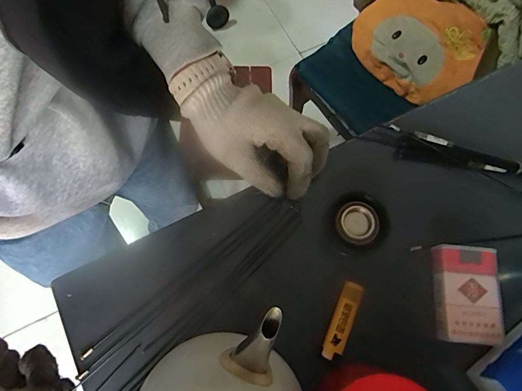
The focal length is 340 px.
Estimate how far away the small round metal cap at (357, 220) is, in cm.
35.0
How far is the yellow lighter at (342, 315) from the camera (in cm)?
33.1
